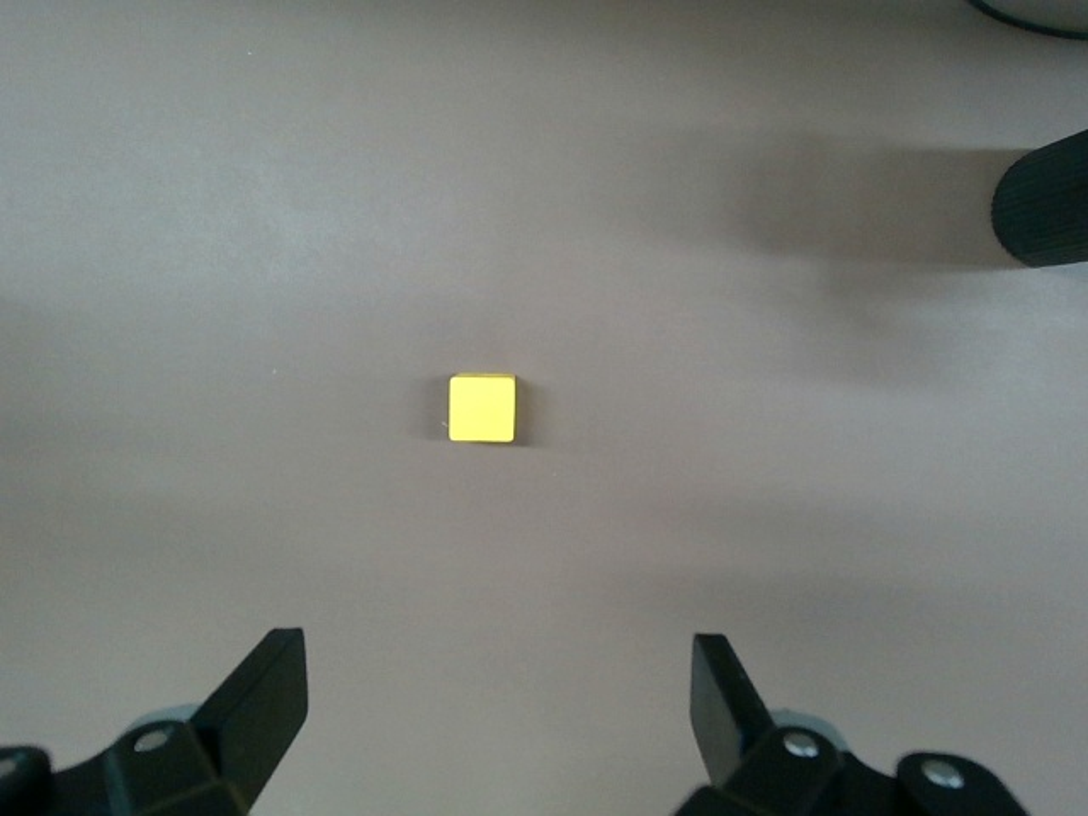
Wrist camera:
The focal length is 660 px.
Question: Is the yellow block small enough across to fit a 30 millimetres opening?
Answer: No.

